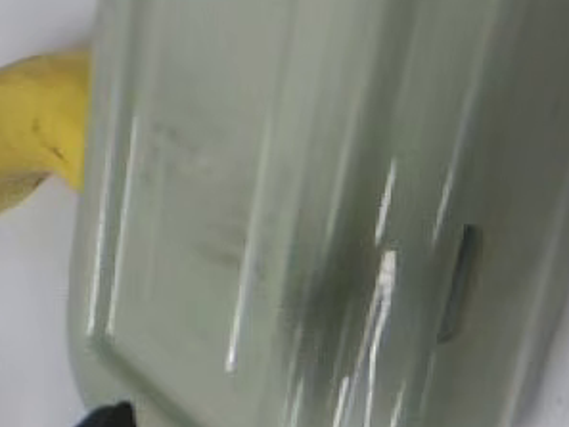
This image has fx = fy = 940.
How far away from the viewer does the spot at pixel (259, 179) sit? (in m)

~0.158 metres

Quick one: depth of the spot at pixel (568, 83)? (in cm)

~13.0 centimetres

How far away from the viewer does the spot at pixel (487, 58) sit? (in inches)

~4.9 inches

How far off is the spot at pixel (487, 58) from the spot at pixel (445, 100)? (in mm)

~8 millimetres

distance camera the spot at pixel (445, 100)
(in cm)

~12.7 centimetres

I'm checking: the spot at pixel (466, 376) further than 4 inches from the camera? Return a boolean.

true

